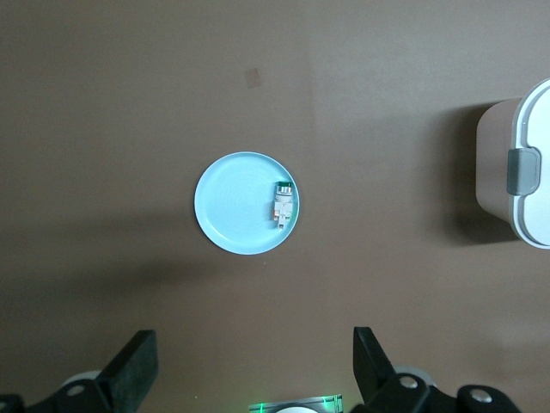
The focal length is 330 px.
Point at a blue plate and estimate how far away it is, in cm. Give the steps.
Location: (232, 206)
Edges: (193, 203), (299, 203)
Apparent size = 299 − 193 = 106 px
Real size ≈ 18.6 cm
Depth = focal length × real size / apparent size = 330 × 18.6 / 106 = 57.9 cm
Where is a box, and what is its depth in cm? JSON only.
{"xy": [528, 172], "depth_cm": 45.3}
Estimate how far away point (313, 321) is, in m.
0.649
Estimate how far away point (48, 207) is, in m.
0.592
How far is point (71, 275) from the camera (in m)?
0.619
